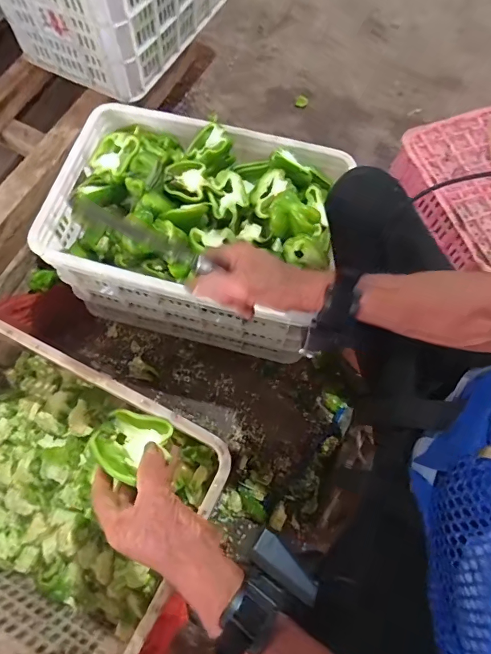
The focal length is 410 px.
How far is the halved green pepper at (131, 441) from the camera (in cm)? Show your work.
Edge pixels: (159, 417), (113, 479)
Physical size: about 8.0 cm
Size in pixels = sqrt((159 - 113)^2 + (479 - 417)^2) = 77 px
Distance from the camera = focal length * physical size / size in pixels = 410 * 8.0 / 77 = 42.6 cm
